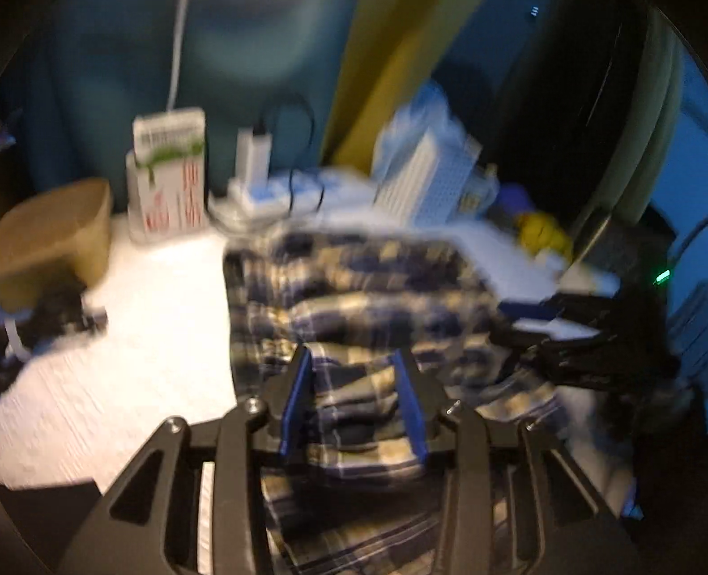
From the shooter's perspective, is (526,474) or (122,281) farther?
(122,281)

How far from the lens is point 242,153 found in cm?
25.4

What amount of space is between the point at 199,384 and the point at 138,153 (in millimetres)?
179

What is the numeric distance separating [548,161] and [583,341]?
3.127ft

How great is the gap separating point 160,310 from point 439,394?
19.4 centimetres

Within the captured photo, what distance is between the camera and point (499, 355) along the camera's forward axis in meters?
0.19

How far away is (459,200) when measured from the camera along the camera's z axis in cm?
37.9

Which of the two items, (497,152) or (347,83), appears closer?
(347,83)

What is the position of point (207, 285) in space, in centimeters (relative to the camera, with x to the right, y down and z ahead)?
(-11.7, -0.2, 19.8)

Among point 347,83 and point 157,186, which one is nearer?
point 157,186

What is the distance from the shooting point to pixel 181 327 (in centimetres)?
16.6

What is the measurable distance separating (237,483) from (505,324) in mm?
210

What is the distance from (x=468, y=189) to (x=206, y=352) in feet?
1.27

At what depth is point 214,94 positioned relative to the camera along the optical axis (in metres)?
0.19

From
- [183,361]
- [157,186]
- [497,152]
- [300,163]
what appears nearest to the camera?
[183,361]

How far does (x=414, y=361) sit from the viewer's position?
10.6 centimetres

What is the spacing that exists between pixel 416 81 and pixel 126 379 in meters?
0.41

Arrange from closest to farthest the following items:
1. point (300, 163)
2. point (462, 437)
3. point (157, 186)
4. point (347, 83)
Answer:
1. point (462, 437)
2. point (157, 186)
3. point (347, 83)
4. point (300, 163)

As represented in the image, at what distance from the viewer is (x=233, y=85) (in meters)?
0.19

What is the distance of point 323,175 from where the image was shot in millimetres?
326

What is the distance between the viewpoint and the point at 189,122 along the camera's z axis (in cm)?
15.6

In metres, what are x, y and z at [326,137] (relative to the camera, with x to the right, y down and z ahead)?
(-0.033, -0.183, 0.297)

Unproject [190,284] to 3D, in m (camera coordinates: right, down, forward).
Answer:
(-0.132, -0.002, 0.193)
